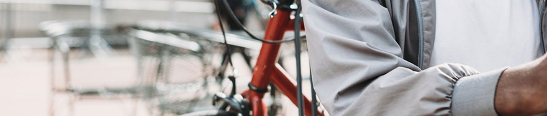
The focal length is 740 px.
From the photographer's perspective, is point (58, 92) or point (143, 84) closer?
point (143, 84)

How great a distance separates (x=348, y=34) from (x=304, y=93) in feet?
2.55

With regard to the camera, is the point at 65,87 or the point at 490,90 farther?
the point at 65,87

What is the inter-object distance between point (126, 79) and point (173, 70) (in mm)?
1669

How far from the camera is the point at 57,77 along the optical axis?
7875 millimetres

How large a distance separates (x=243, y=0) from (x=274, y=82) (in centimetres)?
808

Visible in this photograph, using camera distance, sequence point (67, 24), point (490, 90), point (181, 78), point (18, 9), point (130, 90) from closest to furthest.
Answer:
point (490, 90) → point (181, 78) → point (130, 90) → point (67, 24) → point (18, 9)

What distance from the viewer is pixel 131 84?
185 inches

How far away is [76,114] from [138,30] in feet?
8.11

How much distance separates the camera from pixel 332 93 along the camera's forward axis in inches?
52.0

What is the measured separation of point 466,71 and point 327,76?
10.6 inches

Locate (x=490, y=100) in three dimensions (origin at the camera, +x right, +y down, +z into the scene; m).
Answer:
(0.32, 0.06, 1.07)

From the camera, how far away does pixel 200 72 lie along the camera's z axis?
345 cm

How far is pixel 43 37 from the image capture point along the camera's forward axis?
1201 cm

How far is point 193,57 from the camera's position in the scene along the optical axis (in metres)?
3.43

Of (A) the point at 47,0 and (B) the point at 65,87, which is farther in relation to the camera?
(A) the point at 47,0

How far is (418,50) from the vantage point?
1509mm

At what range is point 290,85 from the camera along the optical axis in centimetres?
208

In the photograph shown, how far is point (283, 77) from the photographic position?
2053 millimetres

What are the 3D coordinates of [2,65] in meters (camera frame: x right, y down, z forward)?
(-3.60, 0.10, 10.34)

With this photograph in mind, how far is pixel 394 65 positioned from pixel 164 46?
240cm

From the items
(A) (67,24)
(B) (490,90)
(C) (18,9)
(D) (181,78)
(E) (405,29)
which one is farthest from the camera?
(C) (18,9)

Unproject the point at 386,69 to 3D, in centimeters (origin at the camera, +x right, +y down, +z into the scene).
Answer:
(20, 2, 126)
